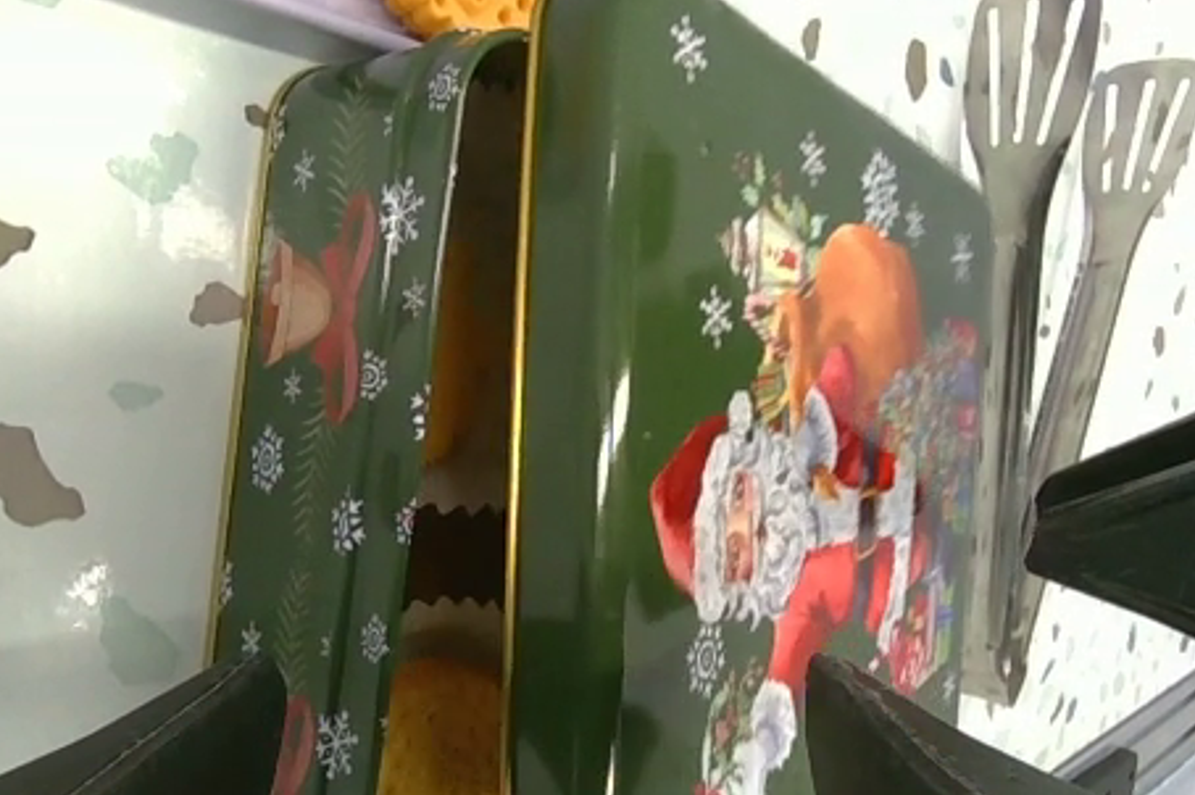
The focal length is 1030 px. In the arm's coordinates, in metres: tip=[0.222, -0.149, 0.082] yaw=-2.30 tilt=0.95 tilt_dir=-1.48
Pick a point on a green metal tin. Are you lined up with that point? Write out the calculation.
Green metal tin: at (304, 654)
Spot straight below the gripper: (539, 672)
Gap right in the picture ~ -0.016 m
Gap up in the picture ~ -0.005 m
Picture right, in the arm's axes = (cos(yaw), sin(yaw)) = (cos(-2.30), sin(-2.30)) = (-0.666, -0.746)
Picture up, in the arm's axes = (-sin(yaw), cos(yaw)) = (0.746, -0.666)
Move = gap right * picture right + gap up * picture up = -0.016 * (-0.666, -0.746) + (-0.005) * (0.746, -0.666) = (0.007, 0.015) m
Target = tip + move = (0.222, -0.149) + (0.007, 0.015) = (0.229, -0.134) m
Length of the move = sqrt(0.007**2 + 0.015**2) = 0.017 m
Lined up (within 0.02 m)? 0.017 < 0.02, so yes
